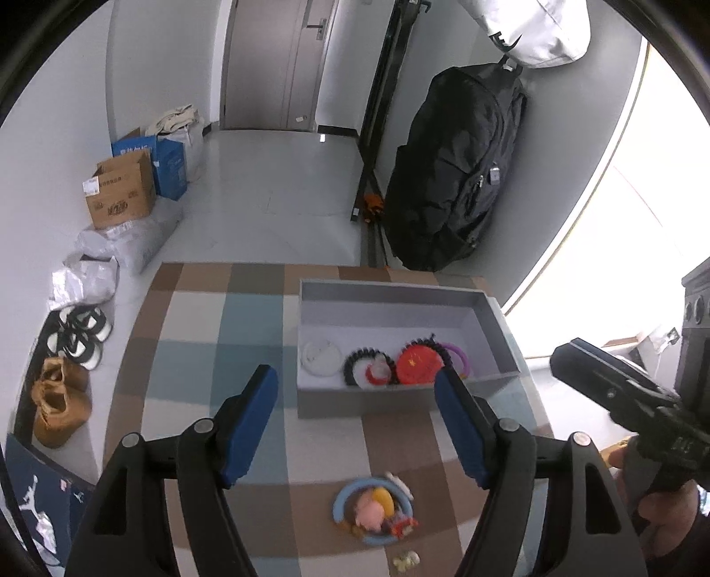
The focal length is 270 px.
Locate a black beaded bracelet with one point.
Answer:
[362, 364]

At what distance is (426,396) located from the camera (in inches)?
7.44

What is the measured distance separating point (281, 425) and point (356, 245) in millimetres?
927

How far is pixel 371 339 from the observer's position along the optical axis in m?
0.266

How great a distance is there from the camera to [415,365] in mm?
233

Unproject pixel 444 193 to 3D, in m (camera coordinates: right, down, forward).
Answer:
(0.157, -0.190, 0.432)

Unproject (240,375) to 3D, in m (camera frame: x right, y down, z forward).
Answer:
(-0.098, 0.063, 0.216)

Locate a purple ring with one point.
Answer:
(459, 353)

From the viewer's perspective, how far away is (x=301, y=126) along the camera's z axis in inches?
77.83

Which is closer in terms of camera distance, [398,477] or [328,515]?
[328,515]

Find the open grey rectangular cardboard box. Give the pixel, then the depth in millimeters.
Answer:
(391,289), 239 millimeters

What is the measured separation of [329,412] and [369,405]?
1.23 inches

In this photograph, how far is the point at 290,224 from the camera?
1.082m

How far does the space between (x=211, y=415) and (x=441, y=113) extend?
547 mm

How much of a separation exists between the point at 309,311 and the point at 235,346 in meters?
0.077

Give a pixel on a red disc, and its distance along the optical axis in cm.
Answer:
[420, 365], 23.3 cm

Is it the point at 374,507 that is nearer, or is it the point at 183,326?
the point at 374,507

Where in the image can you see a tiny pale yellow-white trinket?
[406, 560]

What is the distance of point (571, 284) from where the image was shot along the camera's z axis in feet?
1.399

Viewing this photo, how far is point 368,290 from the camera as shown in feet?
0.778

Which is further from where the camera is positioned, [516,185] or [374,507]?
[516,185]

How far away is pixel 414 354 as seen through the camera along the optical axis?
0.781ft
